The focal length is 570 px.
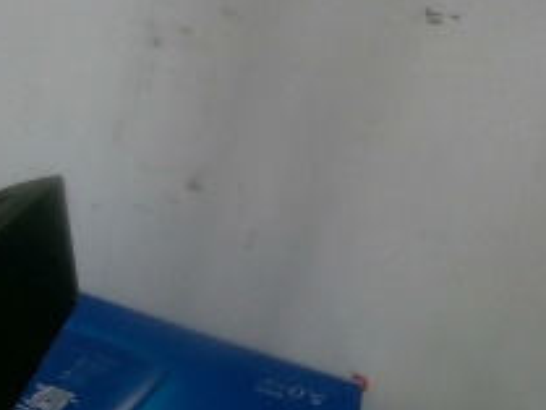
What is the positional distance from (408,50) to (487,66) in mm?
37

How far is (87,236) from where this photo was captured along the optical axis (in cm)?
31.4

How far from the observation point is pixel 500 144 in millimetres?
267

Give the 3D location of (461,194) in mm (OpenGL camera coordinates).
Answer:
(91, 5, -275)

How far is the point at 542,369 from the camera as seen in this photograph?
0.936ft

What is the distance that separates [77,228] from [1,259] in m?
0.25

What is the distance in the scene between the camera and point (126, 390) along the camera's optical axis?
25.2 cm

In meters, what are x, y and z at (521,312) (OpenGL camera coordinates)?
(0.122, -0.053, -0.281)

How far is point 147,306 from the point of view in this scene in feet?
1.04

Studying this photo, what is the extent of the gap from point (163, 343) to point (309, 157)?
0.12 metres

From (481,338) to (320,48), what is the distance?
6.51 inches

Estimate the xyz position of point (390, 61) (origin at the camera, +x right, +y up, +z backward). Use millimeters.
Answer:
(56, 69, -268)

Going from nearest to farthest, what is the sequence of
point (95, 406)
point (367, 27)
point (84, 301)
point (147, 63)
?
point (95, 406)
point (367, 27)
point (147, 63)
point (84, 301)

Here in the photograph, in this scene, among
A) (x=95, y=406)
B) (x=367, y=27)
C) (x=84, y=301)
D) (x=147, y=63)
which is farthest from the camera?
(x=84, y=301)

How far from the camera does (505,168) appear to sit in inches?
10.60

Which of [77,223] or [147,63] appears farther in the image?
[77,223]

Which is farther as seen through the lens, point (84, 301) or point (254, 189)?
point (84, 301)

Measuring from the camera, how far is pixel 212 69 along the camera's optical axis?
28.4 cm

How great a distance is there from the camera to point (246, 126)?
0.940ft

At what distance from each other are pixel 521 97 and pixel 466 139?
1.21 inches

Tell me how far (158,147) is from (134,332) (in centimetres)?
9.7

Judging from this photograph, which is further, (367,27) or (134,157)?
(134,157)

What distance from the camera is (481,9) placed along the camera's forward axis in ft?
0.84
